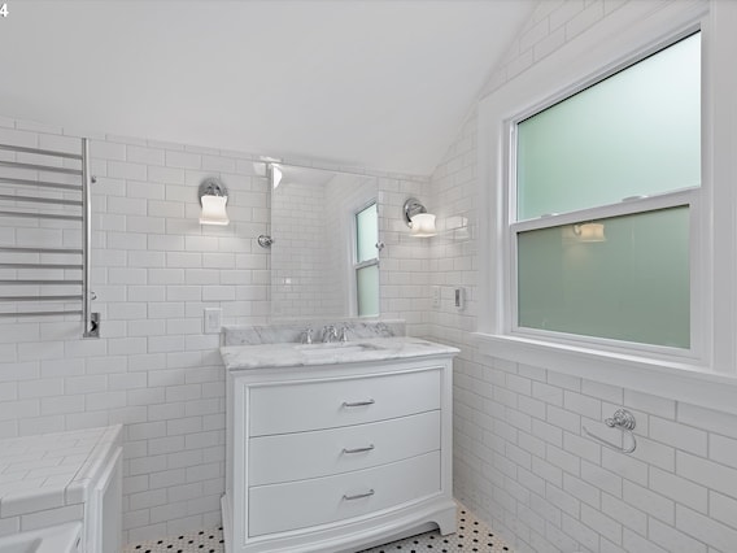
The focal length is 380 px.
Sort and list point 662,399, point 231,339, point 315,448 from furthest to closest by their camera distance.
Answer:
point 231,339 > point 315,448 > point 662,399

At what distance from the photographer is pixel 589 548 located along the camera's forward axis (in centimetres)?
158

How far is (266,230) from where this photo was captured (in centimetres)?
226

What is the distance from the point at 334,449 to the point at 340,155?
1709 millimetres

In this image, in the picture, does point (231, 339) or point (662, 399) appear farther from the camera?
point (231, 339)

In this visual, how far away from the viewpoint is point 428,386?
6.74 feet

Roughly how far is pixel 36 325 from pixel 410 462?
1.95 m

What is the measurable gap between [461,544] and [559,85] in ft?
7.53

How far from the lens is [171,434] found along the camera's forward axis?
2.02 metres

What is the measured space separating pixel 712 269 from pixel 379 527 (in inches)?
69.2

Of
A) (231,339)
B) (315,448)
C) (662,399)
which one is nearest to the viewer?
(662,399)

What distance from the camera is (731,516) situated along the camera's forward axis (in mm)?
1171

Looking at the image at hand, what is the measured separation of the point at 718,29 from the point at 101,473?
2724mm

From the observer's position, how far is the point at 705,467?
4.04ft

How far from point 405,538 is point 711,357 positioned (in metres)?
1.65

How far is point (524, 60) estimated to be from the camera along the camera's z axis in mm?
1915

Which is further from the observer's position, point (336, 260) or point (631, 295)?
point (336, 260)

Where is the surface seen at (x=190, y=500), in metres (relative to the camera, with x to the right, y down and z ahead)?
(-0.96, 1.21, 2.05)

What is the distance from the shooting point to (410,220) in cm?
262

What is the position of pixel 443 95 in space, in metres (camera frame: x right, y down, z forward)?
(0.42, -1.03, 2.18)

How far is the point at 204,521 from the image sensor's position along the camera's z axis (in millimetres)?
2077

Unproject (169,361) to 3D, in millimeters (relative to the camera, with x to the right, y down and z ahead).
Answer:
(-1065, 455, 2028)
